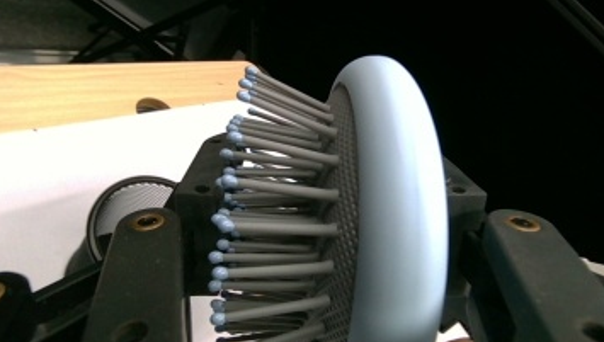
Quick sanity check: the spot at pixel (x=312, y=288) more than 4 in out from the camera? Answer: no
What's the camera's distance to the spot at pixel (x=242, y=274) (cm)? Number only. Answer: 7.8
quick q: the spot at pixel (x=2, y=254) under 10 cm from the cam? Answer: no
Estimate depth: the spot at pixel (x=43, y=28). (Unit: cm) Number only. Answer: 120.2
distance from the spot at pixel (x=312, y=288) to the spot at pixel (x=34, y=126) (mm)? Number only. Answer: 399
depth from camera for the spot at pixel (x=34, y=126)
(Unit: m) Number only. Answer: 0.363
